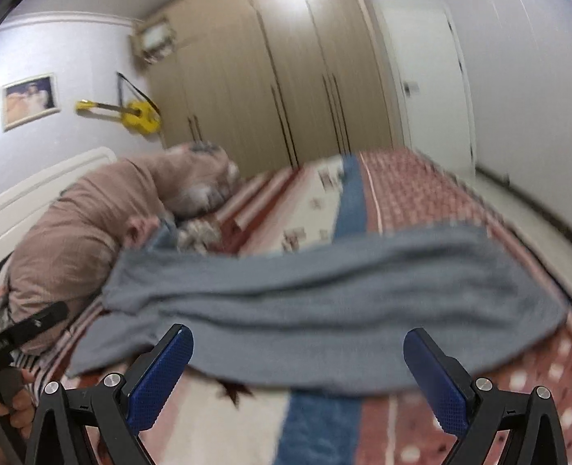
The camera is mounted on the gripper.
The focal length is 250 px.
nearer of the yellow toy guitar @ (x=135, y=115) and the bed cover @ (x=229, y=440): the bed cover
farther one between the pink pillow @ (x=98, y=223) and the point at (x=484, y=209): the pink pillow @ (x=98, y=223)
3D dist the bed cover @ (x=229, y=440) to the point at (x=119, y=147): 230 cm
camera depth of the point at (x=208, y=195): 101 cm
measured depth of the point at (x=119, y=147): 175 cm
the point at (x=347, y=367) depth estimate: 23 cm
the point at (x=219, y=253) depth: 56 cm
